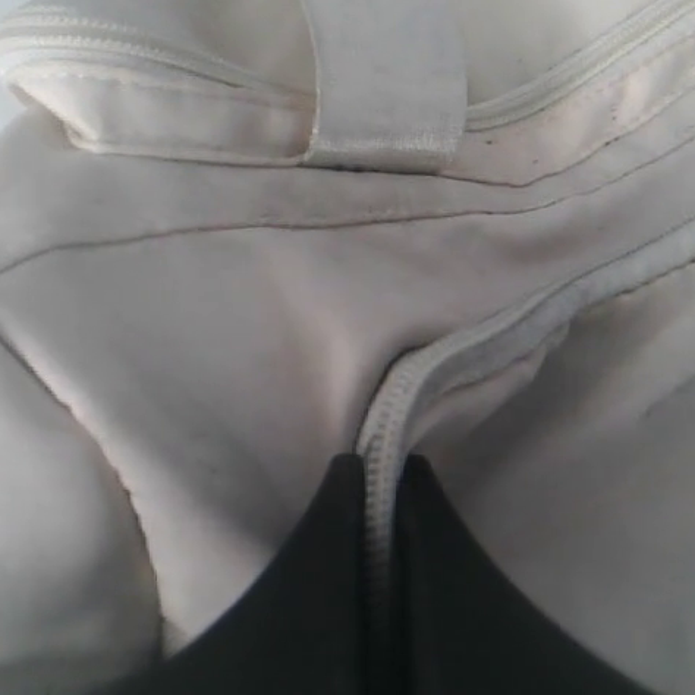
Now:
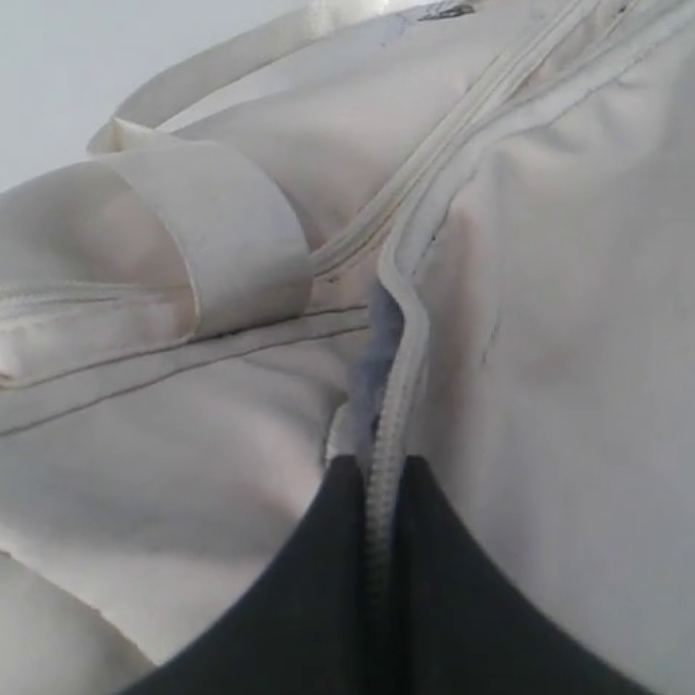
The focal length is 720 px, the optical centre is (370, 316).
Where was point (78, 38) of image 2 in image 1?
out of view
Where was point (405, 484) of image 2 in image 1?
on the gripper
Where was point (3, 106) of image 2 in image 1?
out of view
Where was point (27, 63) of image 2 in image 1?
out of view
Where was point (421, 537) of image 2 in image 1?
on the gripper
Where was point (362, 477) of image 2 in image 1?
on the gripper
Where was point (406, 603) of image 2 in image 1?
on the gripper
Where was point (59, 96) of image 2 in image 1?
out of view
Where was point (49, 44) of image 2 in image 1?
out of view
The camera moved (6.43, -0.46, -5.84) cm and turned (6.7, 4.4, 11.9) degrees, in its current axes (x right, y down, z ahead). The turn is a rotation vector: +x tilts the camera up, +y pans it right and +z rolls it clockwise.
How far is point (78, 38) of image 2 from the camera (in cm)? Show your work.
Same point in image 1: out of view, so can't triangulate
Estimated depth ~ 39.5 cm
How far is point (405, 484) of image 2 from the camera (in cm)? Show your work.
Same point in image 1: it moves with the camera, so can't triangulate
Estimated depth ~ 10.4 cm
